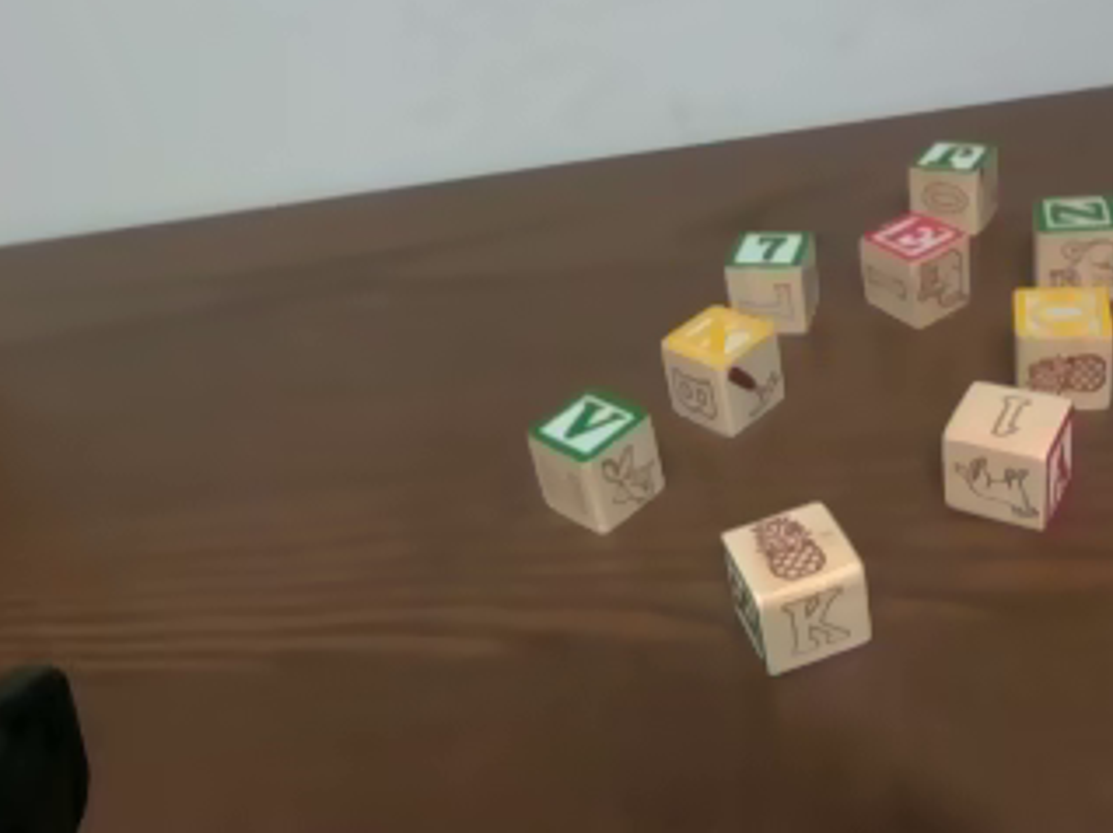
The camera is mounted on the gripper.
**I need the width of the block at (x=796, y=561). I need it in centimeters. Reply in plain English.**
A grasp on the block at (x=796, y=561) requires a jaw opening of about 3.4 centimeters.

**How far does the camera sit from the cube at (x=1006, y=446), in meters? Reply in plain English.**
The cube at (x=1006, y=446) sits 0.323 meters from the camera.

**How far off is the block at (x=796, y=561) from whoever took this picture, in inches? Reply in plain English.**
The z-distance from the camera to the block at (x=796, y=561) is 11.8 inches.

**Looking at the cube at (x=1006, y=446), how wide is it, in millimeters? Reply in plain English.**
The estimated width of the cube at (x=1006, y=446) is 36 millimeters.

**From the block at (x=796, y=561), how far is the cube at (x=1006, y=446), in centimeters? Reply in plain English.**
The segment joining the block at (x=796, y=561) and the cube at (x=1006, y=446) has a length of 7.3 centimeters.

